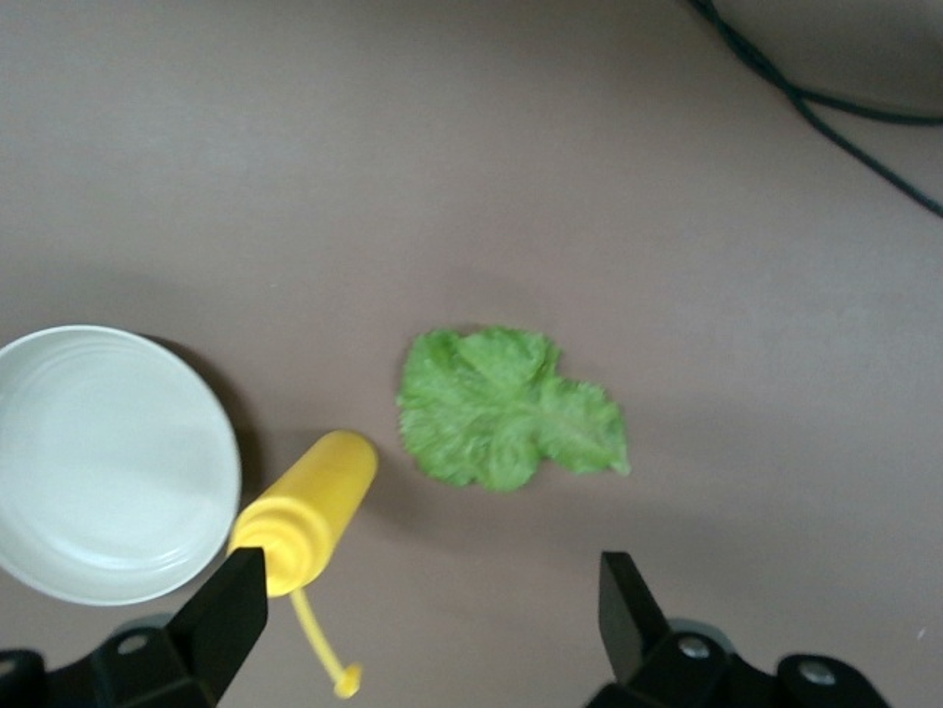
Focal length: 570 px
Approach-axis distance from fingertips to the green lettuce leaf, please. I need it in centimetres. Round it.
~23 cm
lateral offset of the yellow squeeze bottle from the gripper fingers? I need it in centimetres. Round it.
left: 7 cm
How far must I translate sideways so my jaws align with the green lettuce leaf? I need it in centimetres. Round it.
right: 2 cm
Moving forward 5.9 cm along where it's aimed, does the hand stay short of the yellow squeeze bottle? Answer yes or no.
yes
